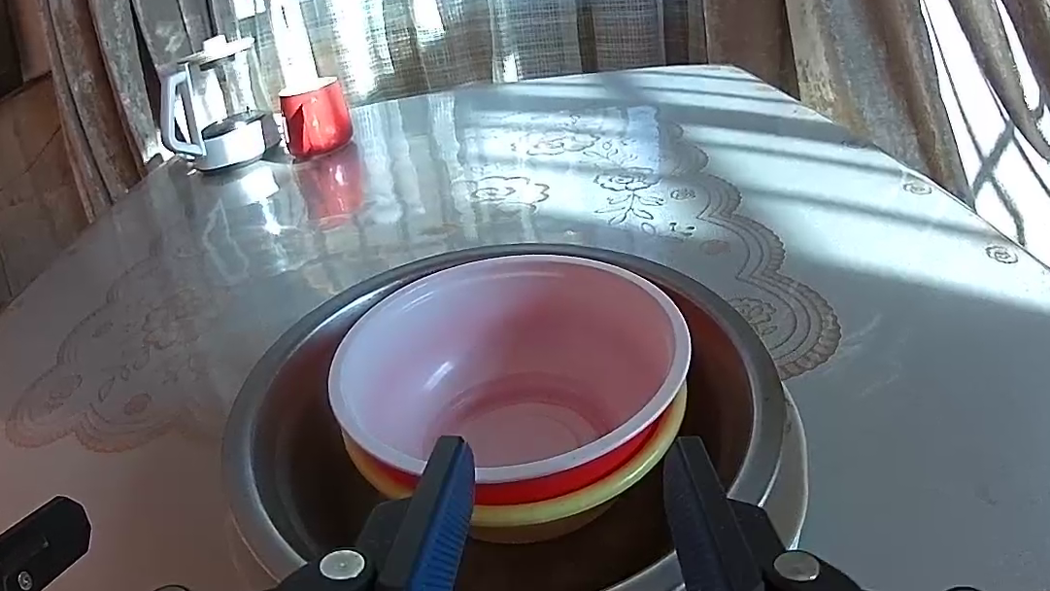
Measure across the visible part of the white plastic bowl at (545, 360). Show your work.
Actual span ≈ 11.2 cm
Opposite edges: (330, 402), (688, 334)
Span in the image = √((688 - 330)² + (402 - 334)²) = 364 px
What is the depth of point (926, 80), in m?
0.848
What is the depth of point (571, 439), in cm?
22.1
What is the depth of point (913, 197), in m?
0.443
